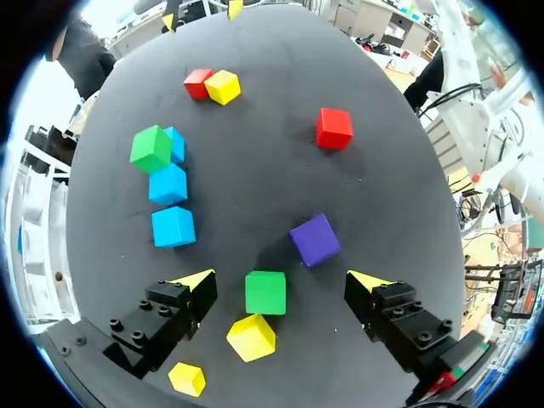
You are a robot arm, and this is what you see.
What's the range from the camera to pixel (279, 298)?
A: 8.1 inches
B: 4.7 inches
B: 4.7 inches
I need to know: is pixel (403, 240) nearer the camera than pixel (312, 78) is?
A: Yes
B: No
A: Yes
Check whether the distance from the camera to pixel (345, 94) is below 5.3 inches.
A: No
B: Yes
A: No
